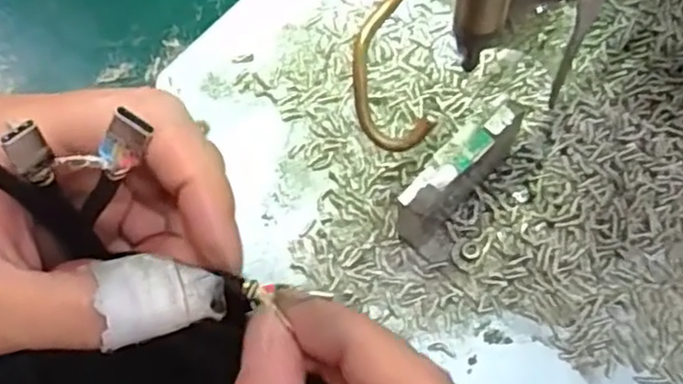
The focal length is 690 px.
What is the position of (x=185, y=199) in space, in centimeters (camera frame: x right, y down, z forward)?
(-3.6, 0.2, 16.3)

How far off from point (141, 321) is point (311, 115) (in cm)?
12.6

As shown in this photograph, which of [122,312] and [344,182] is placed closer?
[122,312]

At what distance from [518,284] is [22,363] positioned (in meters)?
0.338

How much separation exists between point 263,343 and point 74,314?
0.042 meters

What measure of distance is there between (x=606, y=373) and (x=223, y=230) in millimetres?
141

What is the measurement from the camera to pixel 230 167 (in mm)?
261

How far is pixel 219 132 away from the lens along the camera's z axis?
0.874ft

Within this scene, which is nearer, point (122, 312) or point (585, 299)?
point (122, 312)

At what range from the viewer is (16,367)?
431mm

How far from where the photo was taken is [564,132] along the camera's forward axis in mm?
249

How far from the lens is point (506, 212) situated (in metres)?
0.239

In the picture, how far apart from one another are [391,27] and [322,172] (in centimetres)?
6.8

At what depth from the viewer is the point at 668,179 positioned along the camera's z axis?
0.243 m

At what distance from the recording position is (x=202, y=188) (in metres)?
0.163

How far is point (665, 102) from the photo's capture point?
0.254 m

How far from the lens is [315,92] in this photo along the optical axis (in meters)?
0.269

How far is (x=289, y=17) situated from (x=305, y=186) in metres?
0.073

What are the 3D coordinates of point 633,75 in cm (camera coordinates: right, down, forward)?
(11.1, -4.4, 25.8)

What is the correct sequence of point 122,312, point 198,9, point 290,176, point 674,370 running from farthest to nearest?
point 198,9
point 290,176
point 674,370
point 122,312

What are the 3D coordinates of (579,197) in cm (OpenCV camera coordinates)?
(8.5, 0.2, 24.1)

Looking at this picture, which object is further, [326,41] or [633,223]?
[326,41]

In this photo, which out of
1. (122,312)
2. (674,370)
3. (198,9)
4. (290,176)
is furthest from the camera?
(198,9)
